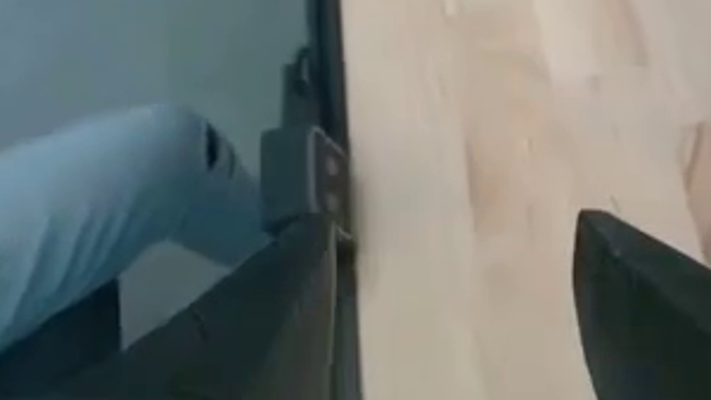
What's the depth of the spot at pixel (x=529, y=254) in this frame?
0.338 metres
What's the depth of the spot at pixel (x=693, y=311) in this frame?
0.075 metres
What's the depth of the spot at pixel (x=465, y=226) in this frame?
0.352 metres
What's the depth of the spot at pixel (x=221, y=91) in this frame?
1.509 metres
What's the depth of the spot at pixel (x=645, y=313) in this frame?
0.083 metres
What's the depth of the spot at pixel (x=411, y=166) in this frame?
0.372 metres
